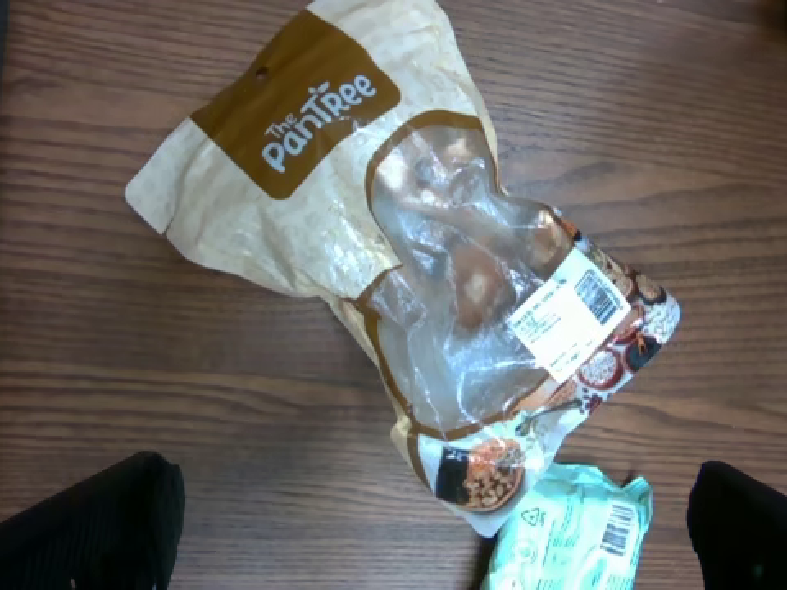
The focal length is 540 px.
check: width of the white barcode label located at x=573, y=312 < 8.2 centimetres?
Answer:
Yes
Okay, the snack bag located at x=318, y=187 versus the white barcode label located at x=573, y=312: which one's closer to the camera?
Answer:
snack bag
